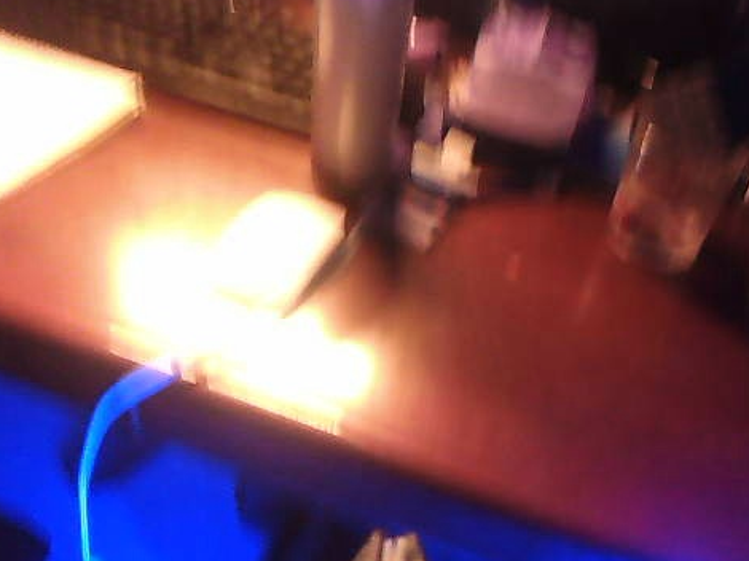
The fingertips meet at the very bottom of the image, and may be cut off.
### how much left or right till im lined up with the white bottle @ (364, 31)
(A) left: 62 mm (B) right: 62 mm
A

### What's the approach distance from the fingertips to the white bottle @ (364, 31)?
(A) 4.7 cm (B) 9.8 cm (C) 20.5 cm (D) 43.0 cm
D

